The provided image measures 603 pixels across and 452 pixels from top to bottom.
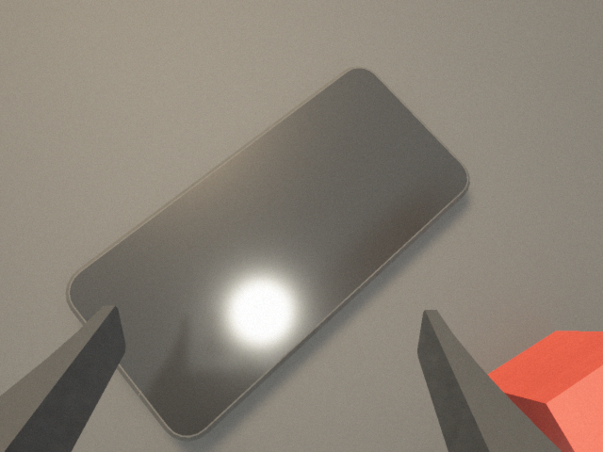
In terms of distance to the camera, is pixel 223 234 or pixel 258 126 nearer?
pixel 223 234

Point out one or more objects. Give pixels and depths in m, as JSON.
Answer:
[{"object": "phone", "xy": [268, 249], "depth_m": 0.151}, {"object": "cube", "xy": [560, 388], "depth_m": 0.120}]

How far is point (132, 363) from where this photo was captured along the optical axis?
0.451ft

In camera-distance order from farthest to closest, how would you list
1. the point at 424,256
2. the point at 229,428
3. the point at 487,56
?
the point at 487,56, the point at 424,256, the point at 229,428

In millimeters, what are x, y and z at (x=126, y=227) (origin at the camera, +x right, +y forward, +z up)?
(-65, 156, -1)

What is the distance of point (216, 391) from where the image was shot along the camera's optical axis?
0.138m

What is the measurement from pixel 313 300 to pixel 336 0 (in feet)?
0.446

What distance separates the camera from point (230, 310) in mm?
145

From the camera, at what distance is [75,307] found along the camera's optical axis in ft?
0.459

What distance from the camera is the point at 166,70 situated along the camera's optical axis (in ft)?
0.566

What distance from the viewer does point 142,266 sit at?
145 mm

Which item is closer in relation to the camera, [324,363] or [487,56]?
[324,363]

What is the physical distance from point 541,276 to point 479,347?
4.0 cm

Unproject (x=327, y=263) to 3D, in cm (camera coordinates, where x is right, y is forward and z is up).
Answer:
(0.9, 15.2, -1.4)

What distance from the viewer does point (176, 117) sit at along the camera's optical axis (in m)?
0.168

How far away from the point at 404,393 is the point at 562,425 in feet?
0.167

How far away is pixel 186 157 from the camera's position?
0.540 ft

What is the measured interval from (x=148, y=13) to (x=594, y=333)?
212 mm
